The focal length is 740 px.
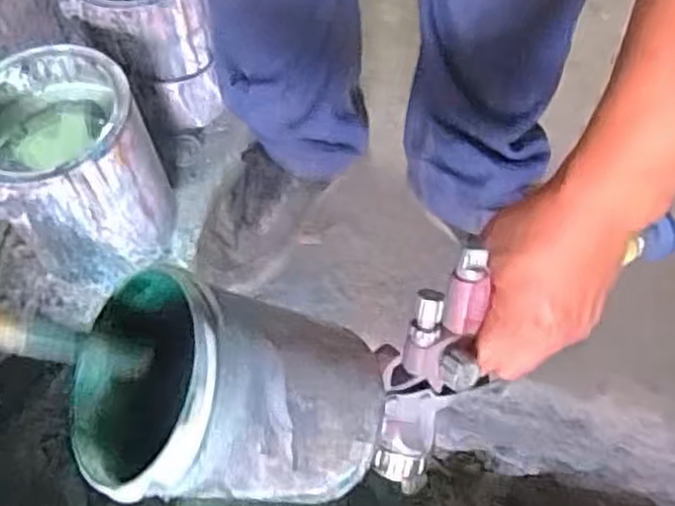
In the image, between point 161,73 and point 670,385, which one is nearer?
point 670,385

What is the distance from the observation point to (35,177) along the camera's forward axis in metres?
0.647

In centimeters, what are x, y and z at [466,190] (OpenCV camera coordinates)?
(12.2, -6.0, 70.9)

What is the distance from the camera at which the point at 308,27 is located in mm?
662

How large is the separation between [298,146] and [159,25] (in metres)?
0.195

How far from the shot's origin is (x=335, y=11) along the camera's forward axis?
68.5 cm

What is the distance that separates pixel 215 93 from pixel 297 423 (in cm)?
64.7

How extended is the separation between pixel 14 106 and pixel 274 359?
0.559 meters

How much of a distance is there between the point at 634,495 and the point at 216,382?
0.715 meters

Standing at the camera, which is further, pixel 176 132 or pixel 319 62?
pixel 176 132

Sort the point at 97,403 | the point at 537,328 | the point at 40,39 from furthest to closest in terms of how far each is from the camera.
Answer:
the point at 40,39 → the point at 537,328 → the point at 97,403

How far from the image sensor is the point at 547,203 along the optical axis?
394 mm

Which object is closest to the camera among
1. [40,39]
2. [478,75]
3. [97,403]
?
[97,403]

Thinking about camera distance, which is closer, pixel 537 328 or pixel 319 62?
pixel 537 328

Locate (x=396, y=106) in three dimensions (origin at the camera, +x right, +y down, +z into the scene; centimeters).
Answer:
(8.6, -21.6, 108.8)

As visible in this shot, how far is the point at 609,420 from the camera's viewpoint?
74.0 cm

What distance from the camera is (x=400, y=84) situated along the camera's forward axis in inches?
42.77

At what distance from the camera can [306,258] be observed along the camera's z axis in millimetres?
816

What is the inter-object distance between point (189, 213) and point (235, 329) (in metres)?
0.586

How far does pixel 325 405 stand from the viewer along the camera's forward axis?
1.059 ft

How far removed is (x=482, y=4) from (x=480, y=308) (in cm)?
31.5

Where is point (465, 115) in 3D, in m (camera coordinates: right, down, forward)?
(0.118, -0.128, 0.688)

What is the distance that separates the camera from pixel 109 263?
30.47 inches
